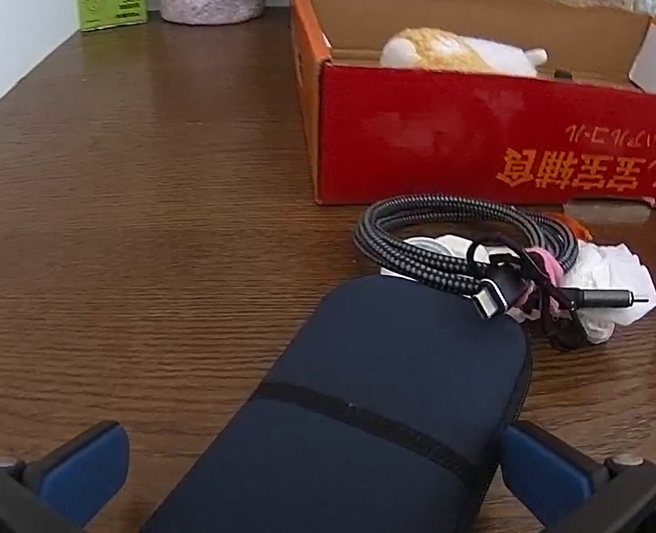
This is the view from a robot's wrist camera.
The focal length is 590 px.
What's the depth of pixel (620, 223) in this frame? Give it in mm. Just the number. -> 282
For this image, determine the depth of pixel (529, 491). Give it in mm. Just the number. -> 118
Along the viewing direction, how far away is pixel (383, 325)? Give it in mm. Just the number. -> 175
